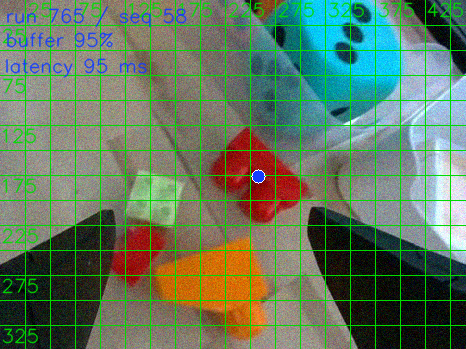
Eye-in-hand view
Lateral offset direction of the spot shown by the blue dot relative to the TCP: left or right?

Looks like right.

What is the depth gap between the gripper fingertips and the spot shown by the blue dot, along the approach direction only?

0.111 m ahead.

